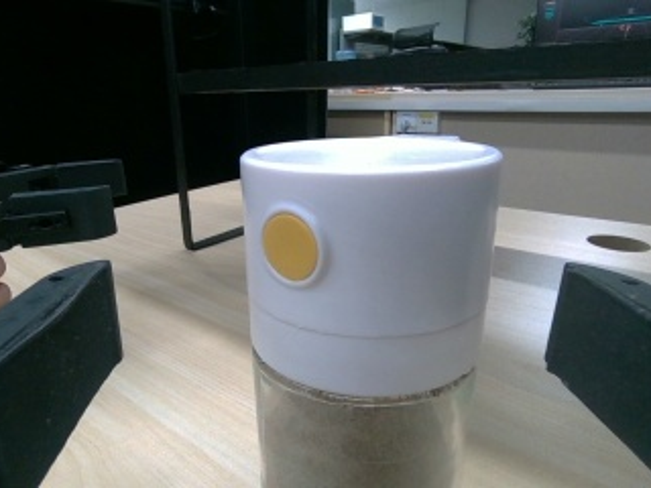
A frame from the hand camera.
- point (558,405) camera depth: 9.1 in.
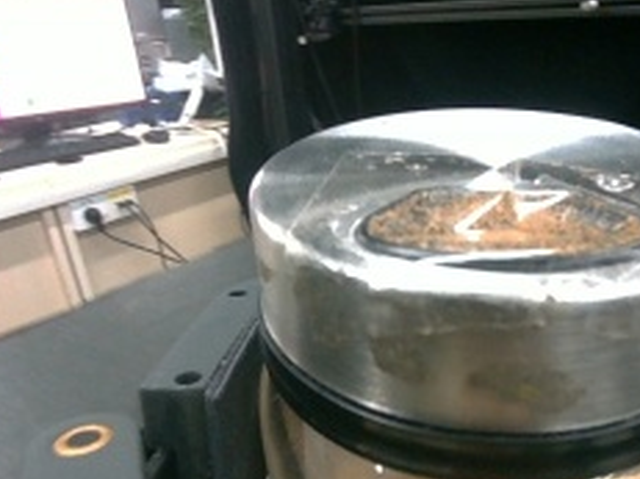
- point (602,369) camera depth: 2.1 in.
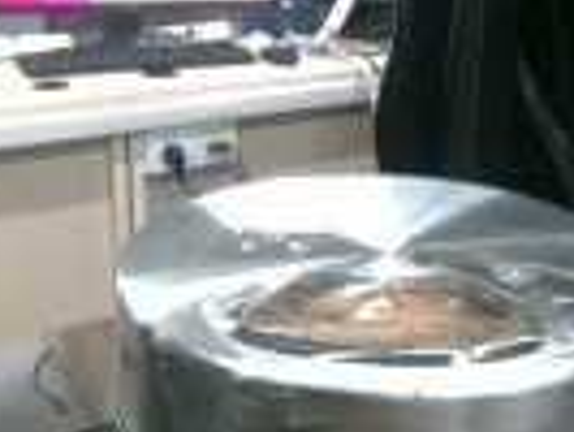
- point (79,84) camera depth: 64.2 in.
